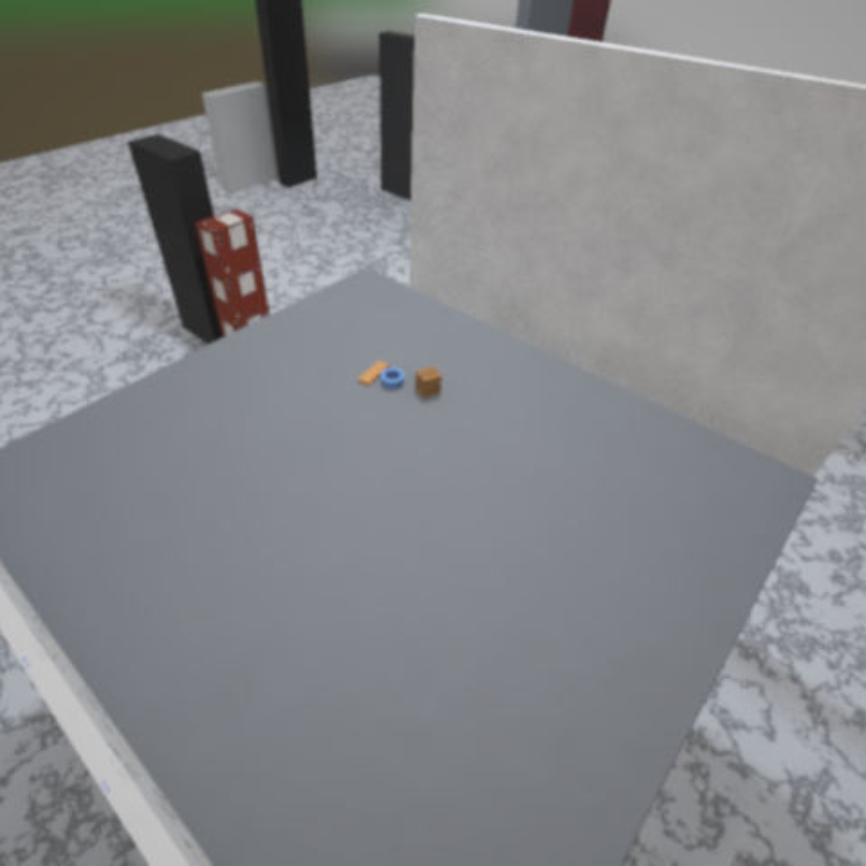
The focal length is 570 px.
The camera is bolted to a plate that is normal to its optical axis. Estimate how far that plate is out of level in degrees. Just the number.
46
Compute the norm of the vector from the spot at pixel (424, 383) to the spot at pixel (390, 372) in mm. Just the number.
98
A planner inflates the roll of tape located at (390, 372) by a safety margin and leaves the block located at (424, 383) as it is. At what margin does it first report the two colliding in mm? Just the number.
26
